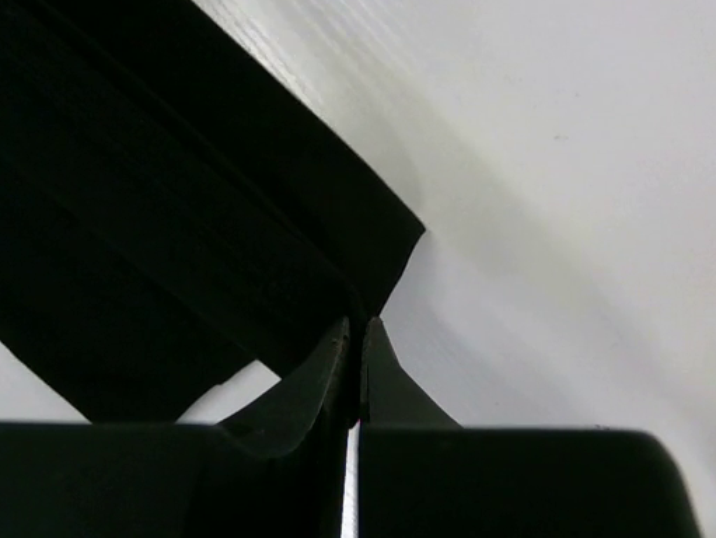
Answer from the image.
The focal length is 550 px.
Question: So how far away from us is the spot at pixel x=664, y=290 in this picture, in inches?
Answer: 11.0

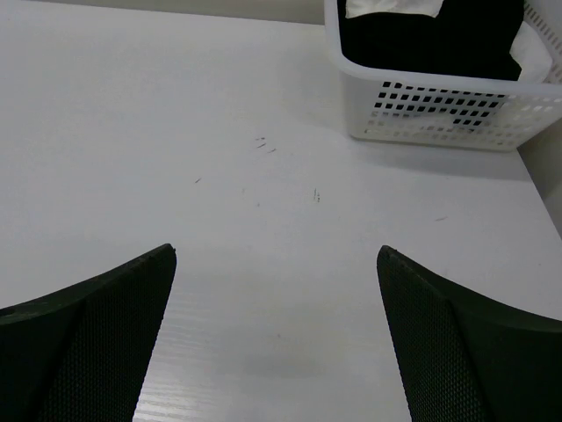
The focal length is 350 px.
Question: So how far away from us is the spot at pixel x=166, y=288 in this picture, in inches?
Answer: 5.5

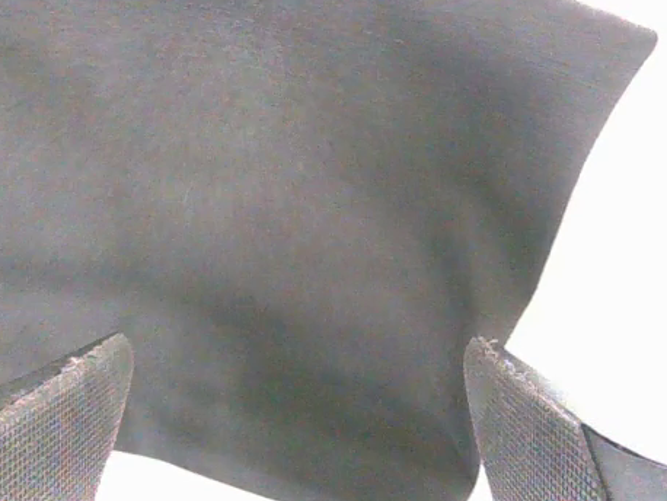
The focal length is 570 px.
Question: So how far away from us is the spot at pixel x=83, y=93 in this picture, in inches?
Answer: 6.7

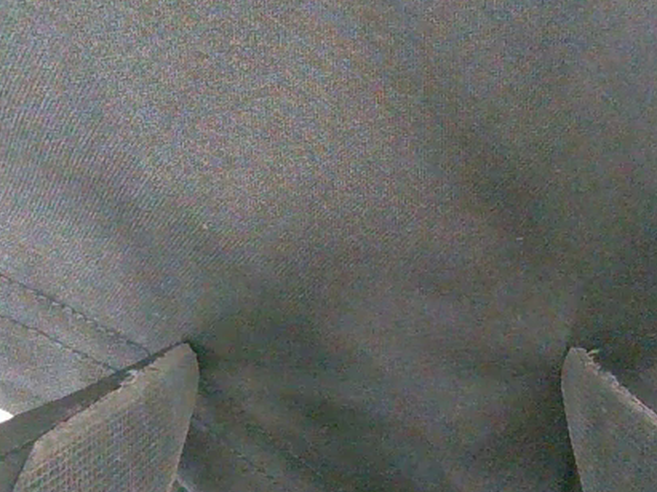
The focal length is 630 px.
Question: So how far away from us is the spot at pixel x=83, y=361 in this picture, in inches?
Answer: 6.2

